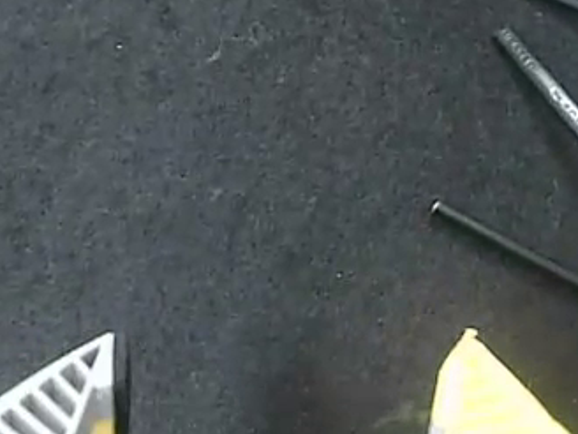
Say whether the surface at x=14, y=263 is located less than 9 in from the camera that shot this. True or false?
True
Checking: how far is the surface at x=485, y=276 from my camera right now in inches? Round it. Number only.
7
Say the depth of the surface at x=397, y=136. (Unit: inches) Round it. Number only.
8
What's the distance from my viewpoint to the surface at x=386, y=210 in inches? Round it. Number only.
7
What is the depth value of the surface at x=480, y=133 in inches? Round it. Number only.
8
